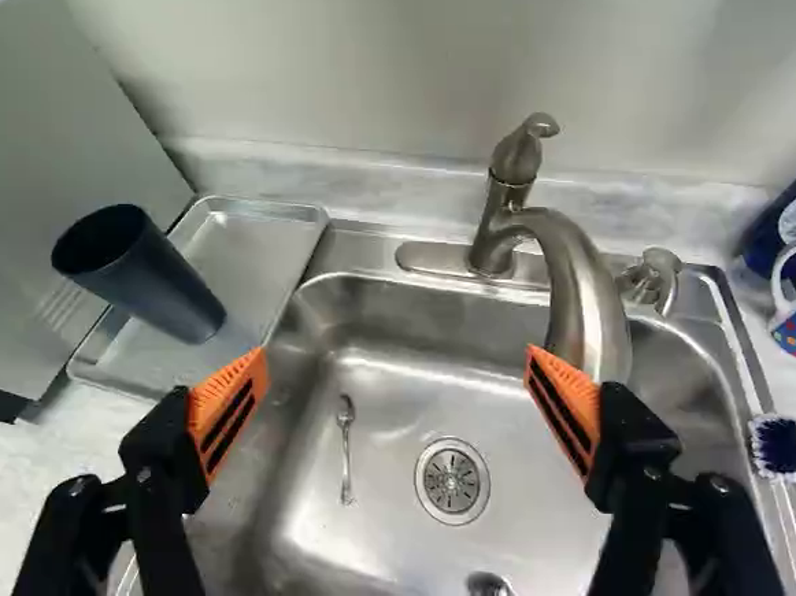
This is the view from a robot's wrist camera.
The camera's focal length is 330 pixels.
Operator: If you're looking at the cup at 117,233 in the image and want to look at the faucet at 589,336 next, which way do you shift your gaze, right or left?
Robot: right
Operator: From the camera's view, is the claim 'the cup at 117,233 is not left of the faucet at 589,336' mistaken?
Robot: yes
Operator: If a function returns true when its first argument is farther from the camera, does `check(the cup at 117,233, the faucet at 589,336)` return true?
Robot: yes
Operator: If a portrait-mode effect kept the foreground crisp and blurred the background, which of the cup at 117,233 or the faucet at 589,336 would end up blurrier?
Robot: the cup
